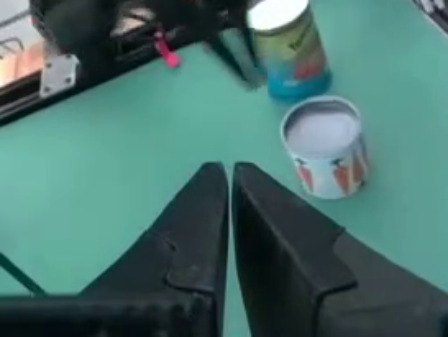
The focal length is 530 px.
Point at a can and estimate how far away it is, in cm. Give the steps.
Position in the image: (324, 129)
Edge pixels: (311, 99), (344, 196)
Span in pixels = √((344 − 311)² + (196 − 99)²) = 102 px
True span ≈ 8.2 cm
Distance from the camera = focal length × true span ÷ span in pixels = 530 × 8.2 ÷ 102 = 42.6 cm
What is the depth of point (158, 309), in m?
0.035
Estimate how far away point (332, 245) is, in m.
0.070
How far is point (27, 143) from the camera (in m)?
0.641
